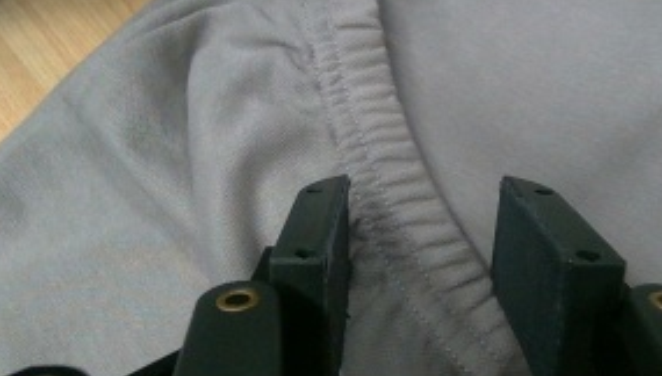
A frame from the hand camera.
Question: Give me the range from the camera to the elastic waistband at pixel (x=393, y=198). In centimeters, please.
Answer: ~10.4 cm

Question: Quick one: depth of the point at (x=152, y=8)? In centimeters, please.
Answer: ~17.1 cm

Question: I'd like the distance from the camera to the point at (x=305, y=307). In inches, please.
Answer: ~2.8 in

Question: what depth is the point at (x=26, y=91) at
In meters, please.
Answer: ~0.172 m

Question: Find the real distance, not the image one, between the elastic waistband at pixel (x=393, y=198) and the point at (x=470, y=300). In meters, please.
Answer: ~0.026 m

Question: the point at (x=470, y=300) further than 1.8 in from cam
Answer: Yes

